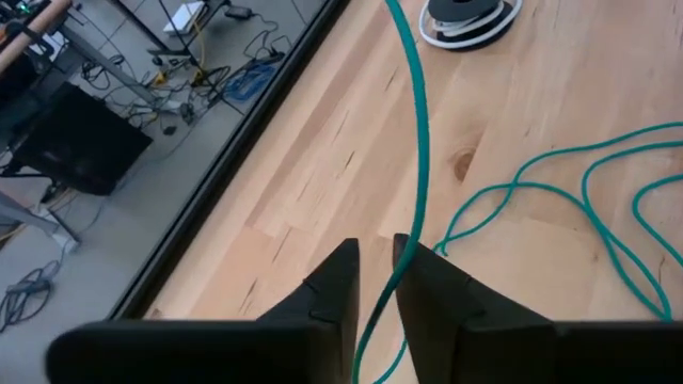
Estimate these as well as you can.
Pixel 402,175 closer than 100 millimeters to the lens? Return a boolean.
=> false
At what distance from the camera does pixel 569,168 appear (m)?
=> 0.215 meters
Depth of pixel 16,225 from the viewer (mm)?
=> 2476 millimeters
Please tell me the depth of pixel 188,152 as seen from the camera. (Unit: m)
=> 1.922 meters
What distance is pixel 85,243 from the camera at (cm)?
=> 193.6 centimeters
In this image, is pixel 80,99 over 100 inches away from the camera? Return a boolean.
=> false
